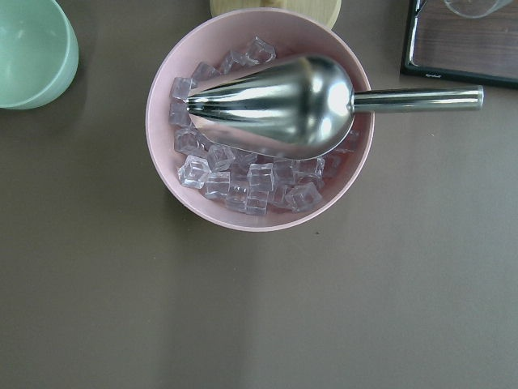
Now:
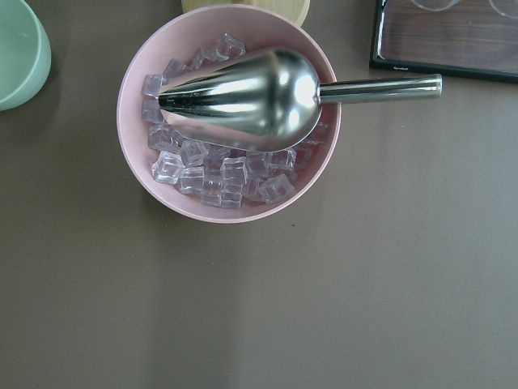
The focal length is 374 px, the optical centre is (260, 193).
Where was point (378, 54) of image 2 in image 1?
[410, 61]
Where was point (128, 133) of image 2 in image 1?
[156, 136]
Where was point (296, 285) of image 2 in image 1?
[319, 294]
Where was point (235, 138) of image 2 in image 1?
[263, 145]
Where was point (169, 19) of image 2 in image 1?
[201, 21]
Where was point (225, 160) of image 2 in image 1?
[252, 165]
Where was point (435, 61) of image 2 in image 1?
[469, 69]
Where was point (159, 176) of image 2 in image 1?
[186, 180]
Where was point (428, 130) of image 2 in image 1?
[460, 140]
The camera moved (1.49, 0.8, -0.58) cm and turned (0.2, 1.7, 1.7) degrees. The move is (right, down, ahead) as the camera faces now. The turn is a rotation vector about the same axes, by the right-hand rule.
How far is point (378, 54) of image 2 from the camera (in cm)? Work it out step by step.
Same point in image 1: (410, 61)
Lens distortion: small
Corrected for the turn = (410, 61) rotated by (-0.2, -1.7, -1.7) degrees = (393, 60)
Parallax in x = 393 - 378 = 15 px
Pixels from centre = 393 - 260 = 133 px
Depth = (focal length × move right - pixels from centre × move ahead) / parallax = (374 × 1.49 - 133 × (-0.58)) / 15 = (557.26 - (-77.14)) / 15 = 634.4 / 15 = 42.3 cm
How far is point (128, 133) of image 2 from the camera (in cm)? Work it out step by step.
Same point in image 1: (156, 136)
Lens distortion: small
Corrected for the turn = (156, 136) rotated by (-0.2, -1.7, -1.7) degrees = (142, 140)
Parallax in x = 142 - 128 = 14 px
Pixels from centre = 142 - 260 = -118 px
Depth = (focal length × move right - pixels from centre × move ahead) / parallax = (374 × 1.49 - (-118) × (-0.58)) / 14 = (557.26 - 68.44) / 14 = 488.82 / 14 = 34.9 cm
